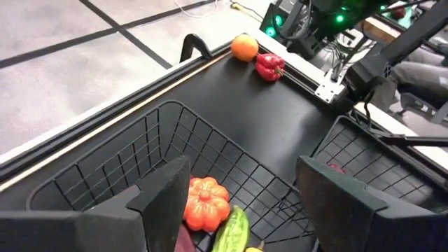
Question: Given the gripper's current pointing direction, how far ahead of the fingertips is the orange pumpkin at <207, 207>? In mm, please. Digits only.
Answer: 169

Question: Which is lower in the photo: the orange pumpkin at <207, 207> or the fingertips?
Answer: the orange pumpkin at <207, 207>

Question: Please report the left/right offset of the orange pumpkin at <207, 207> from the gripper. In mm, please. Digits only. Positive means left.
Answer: +37

